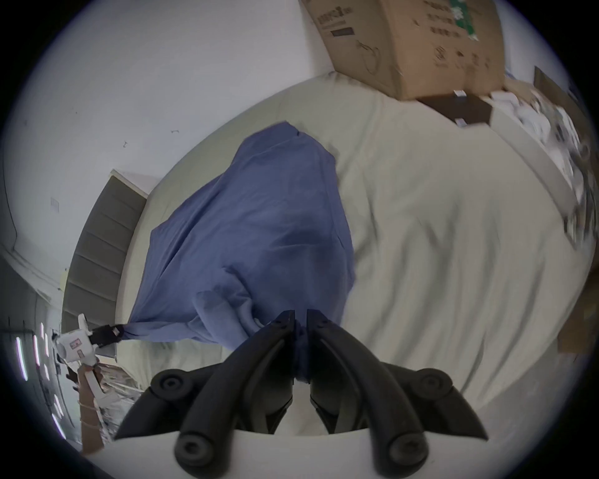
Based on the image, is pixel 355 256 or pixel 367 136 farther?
pixel 367 136

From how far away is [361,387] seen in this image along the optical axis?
0.04 metres

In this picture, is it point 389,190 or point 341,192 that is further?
point 341,192

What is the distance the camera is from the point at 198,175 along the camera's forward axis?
55.6 centimetres

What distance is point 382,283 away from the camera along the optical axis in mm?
183

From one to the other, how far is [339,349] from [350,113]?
1.550ft

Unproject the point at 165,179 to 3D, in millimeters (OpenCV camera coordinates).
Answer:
(-828, -372, 851)

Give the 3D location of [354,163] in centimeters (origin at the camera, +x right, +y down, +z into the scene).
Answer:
(9.4, -13.0, 27.4)

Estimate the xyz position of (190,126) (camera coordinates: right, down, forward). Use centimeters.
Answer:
(-62.0, -64.8, 75.0)

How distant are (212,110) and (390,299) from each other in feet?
3.60

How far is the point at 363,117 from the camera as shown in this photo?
1.073 ft

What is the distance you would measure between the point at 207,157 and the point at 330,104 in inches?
19.81

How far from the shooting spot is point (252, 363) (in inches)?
2.28

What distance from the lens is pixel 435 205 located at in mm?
189

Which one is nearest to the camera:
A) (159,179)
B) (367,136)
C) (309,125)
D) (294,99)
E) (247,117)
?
(367,136)

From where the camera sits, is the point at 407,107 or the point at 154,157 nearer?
the point at 407,107

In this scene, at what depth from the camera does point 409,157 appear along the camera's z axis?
23.6 centimetres

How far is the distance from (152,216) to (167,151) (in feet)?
1.60

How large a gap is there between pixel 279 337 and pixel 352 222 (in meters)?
0.19

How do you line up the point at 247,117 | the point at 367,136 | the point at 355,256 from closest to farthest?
the point at 355,256, the point at 367,136, the point at 247,117

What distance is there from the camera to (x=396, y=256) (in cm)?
18.7

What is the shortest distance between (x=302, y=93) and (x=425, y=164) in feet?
1.97

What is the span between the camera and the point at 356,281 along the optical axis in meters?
0.20
